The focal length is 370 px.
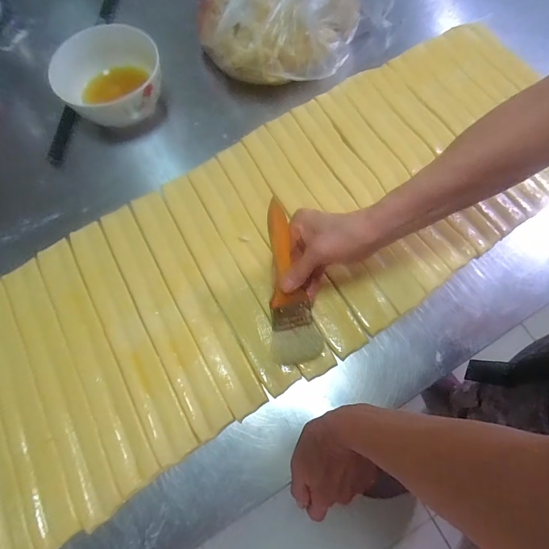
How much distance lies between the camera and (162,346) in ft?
1.438

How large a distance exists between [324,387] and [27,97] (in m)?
0.690

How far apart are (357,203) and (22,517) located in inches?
20.70

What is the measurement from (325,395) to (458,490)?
0.669ft

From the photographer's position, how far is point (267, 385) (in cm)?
42.0

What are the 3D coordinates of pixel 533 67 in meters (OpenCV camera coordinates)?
(0.410, -0.326, 0.580)

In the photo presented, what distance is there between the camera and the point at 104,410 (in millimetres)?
416

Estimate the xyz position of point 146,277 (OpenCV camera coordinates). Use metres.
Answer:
(-0.162, 0.004, 0.467)

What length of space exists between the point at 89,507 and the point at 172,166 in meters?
0.442

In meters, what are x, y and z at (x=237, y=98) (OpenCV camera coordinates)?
(-0.060, -0.282, 0.589)

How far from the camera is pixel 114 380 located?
42.8 centimetres

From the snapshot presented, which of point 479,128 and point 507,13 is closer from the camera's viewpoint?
point 479,128

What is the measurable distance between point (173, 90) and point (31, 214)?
0.928 feet

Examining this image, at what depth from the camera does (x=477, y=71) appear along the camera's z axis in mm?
579

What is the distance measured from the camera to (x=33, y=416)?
0.418 m

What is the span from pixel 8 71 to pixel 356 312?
0.709 metres

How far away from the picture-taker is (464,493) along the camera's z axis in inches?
8.36

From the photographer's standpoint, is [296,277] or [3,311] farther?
[3,311]

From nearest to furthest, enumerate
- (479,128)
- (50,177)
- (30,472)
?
1. (479,128)
2. (30,472)
3. (50,177)

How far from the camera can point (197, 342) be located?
0.437 m

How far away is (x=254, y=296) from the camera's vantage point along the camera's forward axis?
0.451m

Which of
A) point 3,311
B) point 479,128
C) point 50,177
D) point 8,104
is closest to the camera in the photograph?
point 479,128

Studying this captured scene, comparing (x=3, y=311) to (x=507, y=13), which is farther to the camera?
(x=507, y=13)
